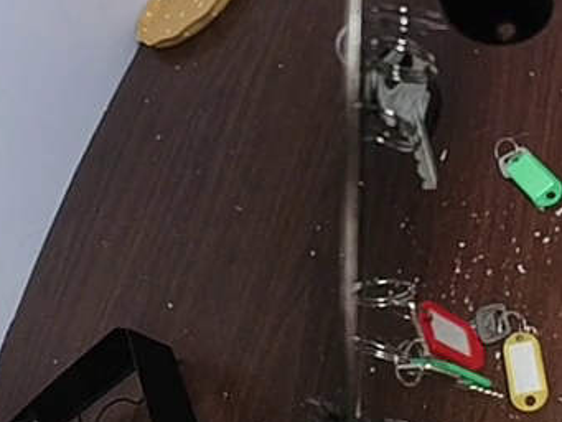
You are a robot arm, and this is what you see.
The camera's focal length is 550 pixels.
Prompt: How do pixel (x=414, y=213) and pixel (x=198, y=228) compare, which is closer to the camera?
Response: Pixel (x=414, y=213)

Prompt: If you measured from the camera, how much farther would pixel (x=28, y=223) be than pixel (x=528, y=277)?
Response: 14 inches

Prompt: distance camera pixel (x=285, y=30)
Response: 23 inches

Prompt: How far is pixel (x=528, y=277) away from pixel (x=414, y=213)?
Response: 4 inches

Prompt: How far is pixel (x=289, y=114) from where the picture was taken?
Response: 20 inches

